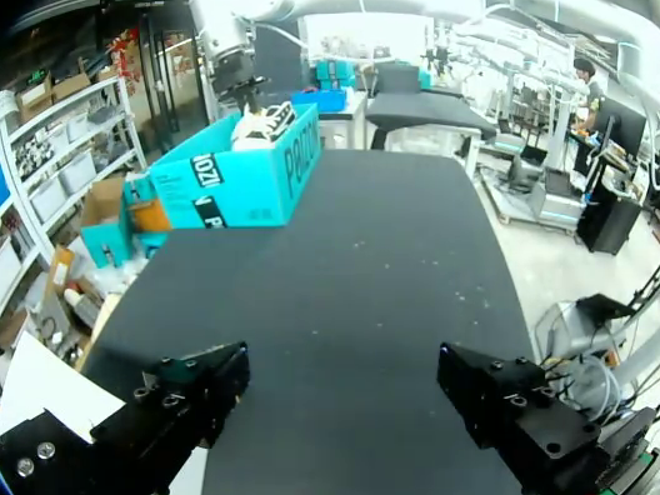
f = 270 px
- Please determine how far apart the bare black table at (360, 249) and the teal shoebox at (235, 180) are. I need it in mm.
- Around 248 mm.
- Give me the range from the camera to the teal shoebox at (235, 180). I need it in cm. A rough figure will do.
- Maybe 44 cm.
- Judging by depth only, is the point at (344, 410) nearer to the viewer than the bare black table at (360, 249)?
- yes
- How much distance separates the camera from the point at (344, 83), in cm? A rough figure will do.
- 173 cm or so.
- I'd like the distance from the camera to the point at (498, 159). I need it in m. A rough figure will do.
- The camera is 2.45 m from the point at (498, 159).
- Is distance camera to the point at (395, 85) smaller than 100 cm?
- no
